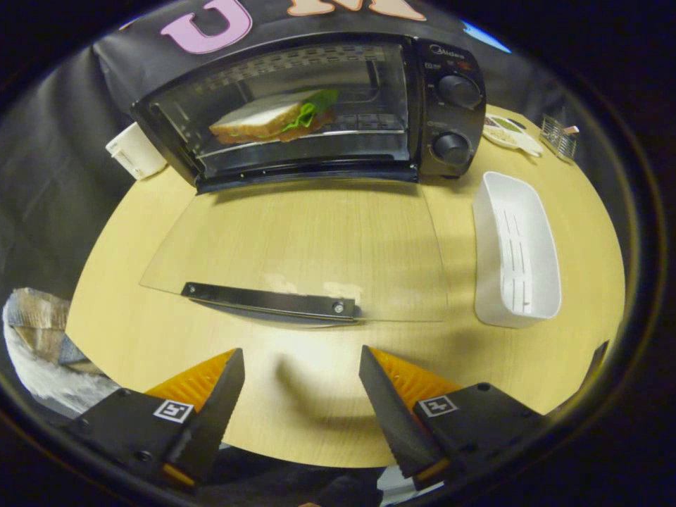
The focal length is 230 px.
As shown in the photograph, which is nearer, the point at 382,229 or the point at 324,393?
the point at 324,393

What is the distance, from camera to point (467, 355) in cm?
14.2

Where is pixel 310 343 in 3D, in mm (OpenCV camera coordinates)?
(-20, 79, 163)

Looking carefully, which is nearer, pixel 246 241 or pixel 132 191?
pixel 246 241

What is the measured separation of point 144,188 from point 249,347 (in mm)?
432

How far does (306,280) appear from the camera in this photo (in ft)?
0.617

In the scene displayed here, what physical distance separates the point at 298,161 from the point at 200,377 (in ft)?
0.737

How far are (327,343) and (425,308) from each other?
0.081 meters

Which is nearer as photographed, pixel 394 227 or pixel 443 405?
pixel 443 405

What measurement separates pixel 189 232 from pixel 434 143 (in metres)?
0.281

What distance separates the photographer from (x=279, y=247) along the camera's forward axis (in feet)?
0.683

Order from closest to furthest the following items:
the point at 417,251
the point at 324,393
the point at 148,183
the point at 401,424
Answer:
the point at 401,424
the point at 324,393
the point at 417,251
the point at 148,183

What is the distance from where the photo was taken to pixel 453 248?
0.185 m

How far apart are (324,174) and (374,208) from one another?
0.062m

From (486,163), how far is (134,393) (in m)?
0.397

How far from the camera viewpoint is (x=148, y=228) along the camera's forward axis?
0.855 feet

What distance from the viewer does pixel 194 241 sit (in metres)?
0.228

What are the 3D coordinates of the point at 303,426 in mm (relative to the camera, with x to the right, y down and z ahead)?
(-20, 154, 130)

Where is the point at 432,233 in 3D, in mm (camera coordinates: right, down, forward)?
(84, -21, 194)

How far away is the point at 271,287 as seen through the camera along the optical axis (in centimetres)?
18.8

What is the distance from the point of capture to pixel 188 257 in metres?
0.218

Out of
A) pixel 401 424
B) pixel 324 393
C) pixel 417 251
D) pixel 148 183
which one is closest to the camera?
pixel 401 424

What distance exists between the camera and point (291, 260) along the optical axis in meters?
0.200
